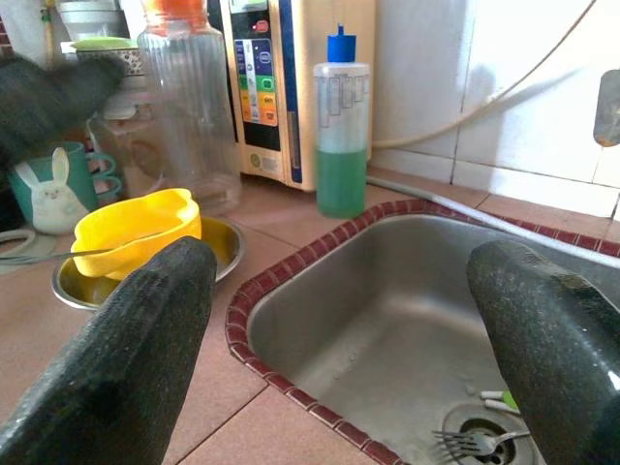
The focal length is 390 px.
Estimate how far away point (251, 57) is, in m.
0.47
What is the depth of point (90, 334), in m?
0.06
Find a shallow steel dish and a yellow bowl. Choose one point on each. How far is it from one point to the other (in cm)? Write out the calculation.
Shallow steel dish: at (224, 244), depth ≈ 38.6 cm
Yellow bowl: at (136, 228), depth ≈ 39.2 cm
Offset across the image ≈ 9.2 cm
Depth offset = 39.2 - 38.6 = 0.6 cm
Total distance = √(offset across the image² + depth offset²) = √(9.2² + 0.6²) = 9.2 cm
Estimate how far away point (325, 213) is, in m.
0.47
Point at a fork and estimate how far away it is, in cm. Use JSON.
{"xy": [466, 442], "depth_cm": 37.8}
